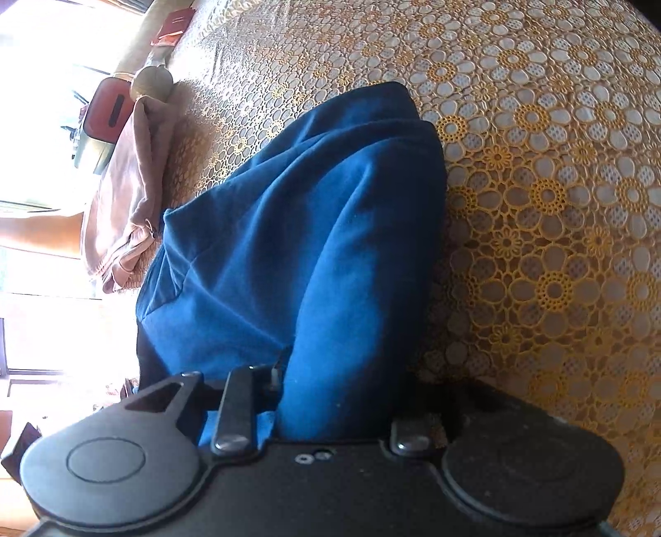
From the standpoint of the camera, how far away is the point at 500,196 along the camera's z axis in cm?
12.8

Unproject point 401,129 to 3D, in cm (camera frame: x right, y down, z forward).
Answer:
(2.9, -5.7, 10.1)

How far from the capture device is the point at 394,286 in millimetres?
83

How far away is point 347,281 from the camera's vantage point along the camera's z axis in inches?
3.38

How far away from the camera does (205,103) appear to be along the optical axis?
336 millimetres

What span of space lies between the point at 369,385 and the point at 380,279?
0.029 meters

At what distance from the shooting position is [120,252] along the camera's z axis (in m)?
0.432

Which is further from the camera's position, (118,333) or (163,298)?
(118,333)

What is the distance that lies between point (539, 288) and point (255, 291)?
5.11 inches

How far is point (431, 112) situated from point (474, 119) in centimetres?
2.7

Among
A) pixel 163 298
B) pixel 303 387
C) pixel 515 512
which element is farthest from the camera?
pixel 163 298

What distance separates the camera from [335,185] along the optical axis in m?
0.108

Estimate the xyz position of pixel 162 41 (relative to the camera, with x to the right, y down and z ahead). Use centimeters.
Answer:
(-54.3, -81.4, 68.6)

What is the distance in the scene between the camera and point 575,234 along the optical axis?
0.341 feet

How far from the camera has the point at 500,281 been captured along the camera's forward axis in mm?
127

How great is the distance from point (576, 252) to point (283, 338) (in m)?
0.142

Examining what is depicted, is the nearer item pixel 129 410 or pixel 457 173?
pixel 129 410

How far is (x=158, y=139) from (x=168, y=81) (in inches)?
7.44

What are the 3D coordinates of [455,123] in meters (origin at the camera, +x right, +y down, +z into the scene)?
(0.073, -0.089, 0.143)

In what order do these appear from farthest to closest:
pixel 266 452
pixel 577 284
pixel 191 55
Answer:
pixel 191 55, pixel 577 284, pixel 266 452

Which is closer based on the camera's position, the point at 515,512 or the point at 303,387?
the point at 515,512

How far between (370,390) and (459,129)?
5.69 inches

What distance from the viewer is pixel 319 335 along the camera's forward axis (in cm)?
8.6
